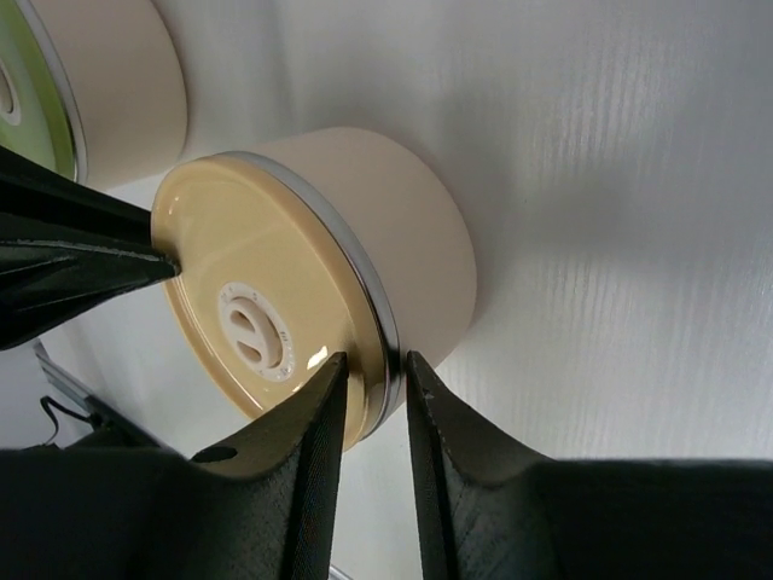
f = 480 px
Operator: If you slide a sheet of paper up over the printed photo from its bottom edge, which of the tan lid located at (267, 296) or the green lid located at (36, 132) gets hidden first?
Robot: The tan lid
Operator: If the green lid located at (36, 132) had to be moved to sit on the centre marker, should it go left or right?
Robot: Right
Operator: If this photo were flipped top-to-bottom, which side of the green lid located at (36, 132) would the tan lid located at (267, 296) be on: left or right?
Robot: Right
